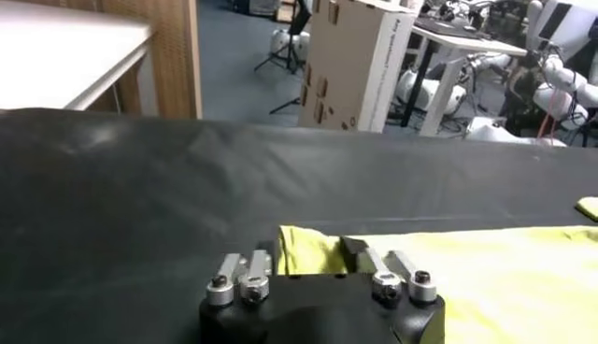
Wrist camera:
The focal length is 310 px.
Q1. the camera and the spot at (492, 245) more than 20cm apart? Return a boolean.
A1. True

Q2. the camera and the spot at (38, 309) more than 35cm apart? Return a boolean.
A2. False

Q3. the camera and the spot at (90, 31) more than 30cm apart? Return a boolean.
A3. True

Q4. the camera and the spot at (57, 27) more than 50cm apart? Return a boolean.
A4. True

Q5. the camera and the spot at (344, 117) more than 300cm apart? Return a boolean.
A5. False

Q6. the camera and the spot at (446, 75) more than 300cm apart? Return a boolean.
A6. False

